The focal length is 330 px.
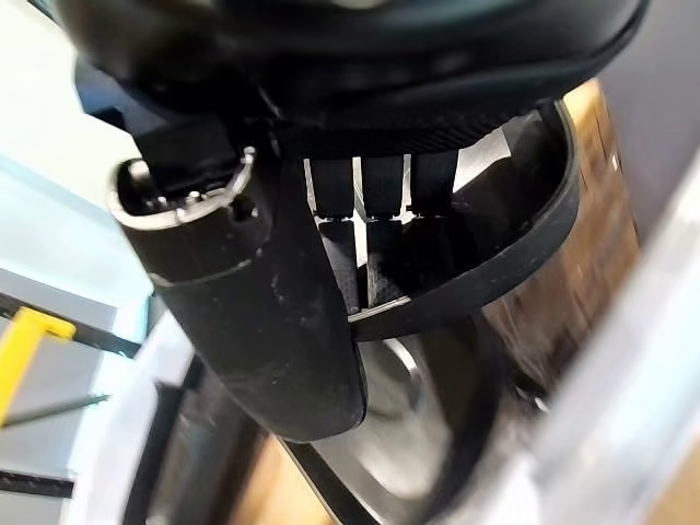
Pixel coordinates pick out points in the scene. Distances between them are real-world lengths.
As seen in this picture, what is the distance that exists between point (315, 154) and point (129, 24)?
3.7 cm

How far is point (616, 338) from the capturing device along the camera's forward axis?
0.149m

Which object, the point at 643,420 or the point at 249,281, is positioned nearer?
the point at 249,281

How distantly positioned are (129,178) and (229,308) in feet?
0.104

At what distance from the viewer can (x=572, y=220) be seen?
97 millimetres

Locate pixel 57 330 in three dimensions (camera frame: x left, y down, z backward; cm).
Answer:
(65.0, 13.4, -73.6)

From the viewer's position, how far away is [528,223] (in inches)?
3.62

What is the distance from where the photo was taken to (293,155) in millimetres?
69

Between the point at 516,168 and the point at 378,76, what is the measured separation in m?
0.086

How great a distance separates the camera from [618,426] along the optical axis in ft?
0.501

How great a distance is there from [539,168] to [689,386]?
123 mm

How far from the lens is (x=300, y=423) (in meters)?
0.097

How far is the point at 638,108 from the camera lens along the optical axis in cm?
16.6

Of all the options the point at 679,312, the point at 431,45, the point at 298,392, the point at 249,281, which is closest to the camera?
the point at 431,45

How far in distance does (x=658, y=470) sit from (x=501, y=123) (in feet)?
0.615

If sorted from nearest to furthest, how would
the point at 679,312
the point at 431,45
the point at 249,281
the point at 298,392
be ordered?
the point at 431,45, the point at 249,281, the point at 298,392, the point at 679,312

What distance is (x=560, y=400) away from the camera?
0.153 m

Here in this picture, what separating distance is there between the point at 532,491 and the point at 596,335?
7.6 centimetres

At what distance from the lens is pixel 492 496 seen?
145 mm

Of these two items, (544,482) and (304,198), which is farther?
(544,482)

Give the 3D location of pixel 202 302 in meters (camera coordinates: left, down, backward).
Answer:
(0.030, 0.006, -0.067)

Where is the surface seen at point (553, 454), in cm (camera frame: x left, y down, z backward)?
(-8.9, 8.0, -14.4)

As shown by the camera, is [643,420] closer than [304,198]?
No
